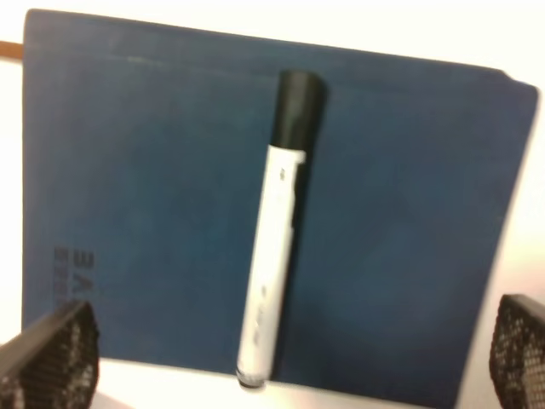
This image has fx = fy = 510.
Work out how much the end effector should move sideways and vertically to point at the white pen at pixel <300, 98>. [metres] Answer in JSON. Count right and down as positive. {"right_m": 0.008, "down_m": -0.036}
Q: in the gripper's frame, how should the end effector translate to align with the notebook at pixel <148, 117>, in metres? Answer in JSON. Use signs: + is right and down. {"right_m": -0.057, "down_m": -0.025}
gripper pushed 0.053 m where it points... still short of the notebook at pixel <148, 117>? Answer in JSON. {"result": true}
